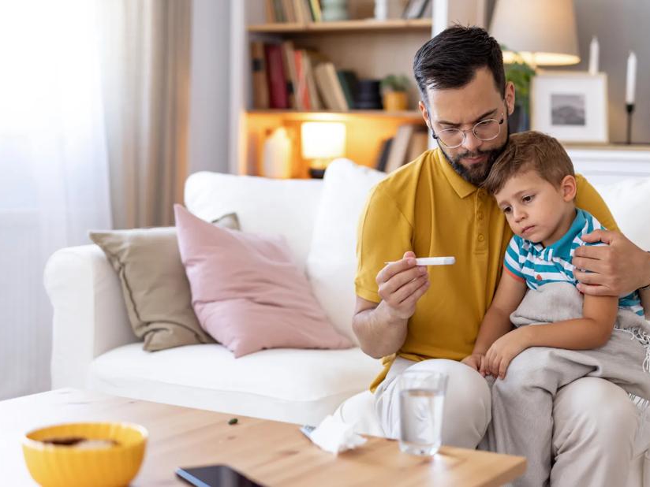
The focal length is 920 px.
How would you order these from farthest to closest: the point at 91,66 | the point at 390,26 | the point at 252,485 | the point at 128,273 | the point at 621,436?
the point at 390,26 → the point at 91,66 → the point at 128,273 → the point at 621,436 → the point at 252,485

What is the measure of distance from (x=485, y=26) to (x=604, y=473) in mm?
2879

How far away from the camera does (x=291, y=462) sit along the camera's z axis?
1186 mm

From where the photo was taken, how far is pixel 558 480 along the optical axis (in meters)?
1.46

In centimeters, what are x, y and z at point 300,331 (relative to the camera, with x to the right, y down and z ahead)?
(-6, 22, 233)

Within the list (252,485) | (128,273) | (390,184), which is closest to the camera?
(252,485)

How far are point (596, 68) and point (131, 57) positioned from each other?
1.84 m

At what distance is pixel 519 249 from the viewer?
166cm

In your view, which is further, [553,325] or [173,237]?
[173,237]

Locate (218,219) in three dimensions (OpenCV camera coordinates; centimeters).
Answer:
(-31, -7, 266)

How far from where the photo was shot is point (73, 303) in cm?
234

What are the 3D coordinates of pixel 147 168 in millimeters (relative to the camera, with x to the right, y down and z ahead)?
(-663, -282, 3459)

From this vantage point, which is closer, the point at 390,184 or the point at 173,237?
the point at 390,184

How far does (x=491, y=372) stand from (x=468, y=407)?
0.14 m

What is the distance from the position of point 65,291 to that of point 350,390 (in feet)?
2.61

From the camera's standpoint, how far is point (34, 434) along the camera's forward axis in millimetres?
1089

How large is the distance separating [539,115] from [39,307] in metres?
1.98

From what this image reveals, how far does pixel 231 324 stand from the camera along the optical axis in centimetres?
228

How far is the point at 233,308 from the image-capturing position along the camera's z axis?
2320 millimetres

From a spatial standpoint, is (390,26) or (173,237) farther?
(390,26)

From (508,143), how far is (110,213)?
1.98m

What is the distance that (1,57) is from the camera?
9.50 feet

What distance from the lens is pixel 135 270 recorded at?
7.73ft
